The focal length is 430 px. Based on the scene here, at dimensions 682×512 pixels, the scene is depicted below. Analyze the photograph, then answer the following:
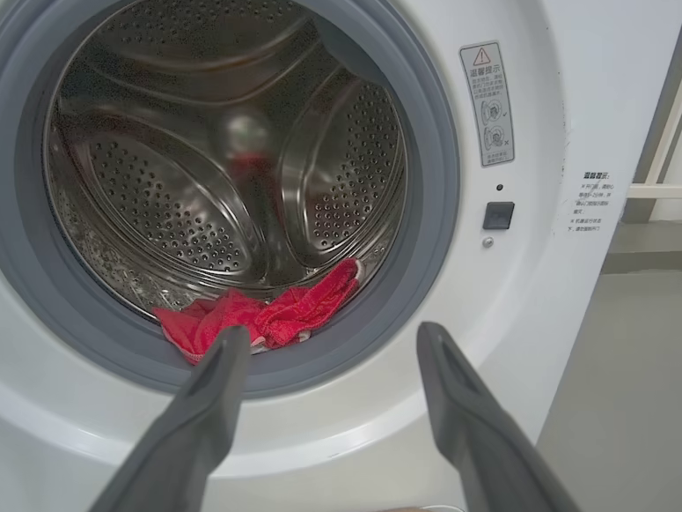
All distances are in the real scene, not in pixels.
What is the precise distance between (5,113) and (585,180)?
0.393 metres

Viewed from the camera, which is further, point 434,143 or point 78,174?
point 78,174

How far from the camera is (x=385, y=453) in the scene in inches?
16.10

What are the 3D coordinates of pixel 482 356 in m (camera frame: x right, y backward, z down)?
(0.128, -0.379, 0.091)

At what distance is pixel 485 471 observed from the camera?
0.063 m

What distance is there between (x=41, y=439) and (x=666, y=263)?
172.9 cm

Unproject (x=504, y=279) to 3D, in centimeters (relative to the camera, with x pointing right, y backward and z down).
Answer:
(14.1, -37.0, 2.1)

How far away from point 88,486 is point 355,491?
0.259 m

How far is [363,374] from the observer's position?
391 millimetres

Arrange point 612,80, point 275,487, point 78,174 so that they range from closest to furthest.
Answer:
point 612,80 < point 275,487 < point 78,174

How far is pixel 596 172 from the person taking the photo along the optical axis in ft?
1.059

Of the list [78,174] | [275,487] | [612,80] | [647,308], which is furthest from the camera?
[647,308]

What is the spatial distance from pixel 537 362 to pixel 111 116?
2.063 feet

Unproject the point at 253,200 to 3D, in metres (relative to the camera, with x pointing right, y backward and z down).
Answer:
(-0.137, -0.680, -0.085)

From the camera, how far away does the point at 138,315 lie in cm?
41.2

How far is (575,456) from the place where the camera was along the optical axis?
27.67 inches

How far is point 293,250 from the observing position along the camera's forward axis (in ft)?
2.341

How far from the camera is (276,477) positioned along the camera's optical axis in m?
0.397

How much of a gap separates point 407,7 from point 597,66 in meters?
0.132

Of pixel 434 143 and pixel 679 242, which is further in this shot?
pixel 679 242

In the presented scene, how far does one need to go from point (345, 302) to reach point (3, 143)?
0.293 m

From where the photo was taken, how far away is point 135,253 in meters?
0.676
